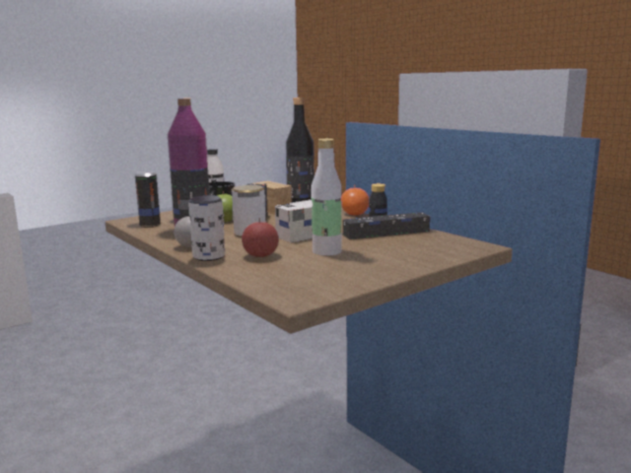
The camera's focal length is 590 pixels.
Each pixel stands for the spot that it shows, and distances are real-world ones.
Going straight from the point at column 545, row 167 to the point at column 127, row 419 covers six feet.
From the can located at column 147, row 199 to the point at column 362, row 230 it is two feet.
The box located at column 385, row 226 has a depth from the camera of four feet.
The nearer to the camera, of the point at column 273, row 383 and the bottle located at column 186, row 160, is the bottle located at column 186, row 160.
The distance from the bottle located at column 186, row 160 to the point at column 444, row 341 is three feet.
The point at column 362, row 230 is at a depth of four feet.
